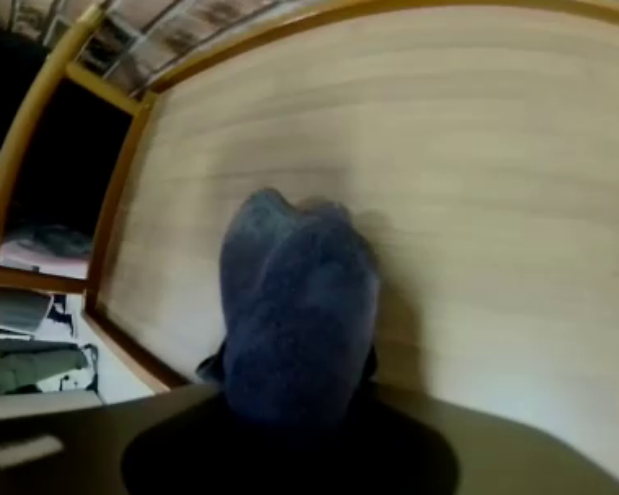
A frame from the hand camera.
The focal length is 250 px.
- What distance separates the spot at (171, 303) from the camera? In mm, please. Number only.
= 163
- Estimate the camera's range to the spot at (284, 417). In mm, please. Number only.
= 62
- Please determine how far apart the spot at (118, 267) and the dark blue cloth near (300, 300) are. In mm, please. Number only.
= 242
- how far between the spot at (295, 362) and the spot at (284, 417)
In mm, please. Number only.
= 19
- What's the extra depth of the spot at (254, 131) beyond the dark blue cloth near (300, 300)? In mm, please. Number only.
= 97
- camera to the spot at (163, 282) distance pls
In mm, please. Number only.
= 172
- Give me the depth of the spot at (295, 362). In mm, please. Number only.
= 62
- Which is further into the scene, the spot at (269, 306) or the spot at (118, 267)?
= spot at (118, 267)
